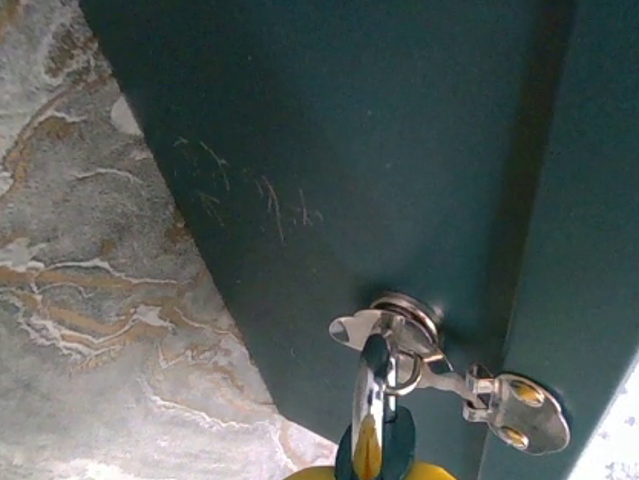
I'd like the distance from the camera to the metal hasp located at 469,381. A rough figure will do.
=> 84 millimeters
I'd like the distance from the camera to the tiny blue padlock located at 376,470. A rough figure will do.
=> 80 millimeters
I'd like the distance from the camera to the point at 481,370. A rough figure will do.
=> 83 millimeters
I'd like the distance from the camera to the point at 409,11. A rough figure will do.
=> 51 millimeters
I'd like the distance from the camera to the point at 20,290. A rough figure will do.
=> 84 millimeters
I'd like the distance from the camera to the point at 310,71. A rough figure will do.
=> 61 millimeters
How far from the camera would you say the point at 77,197 is? A rough figure will do.
=> 87 millimeters
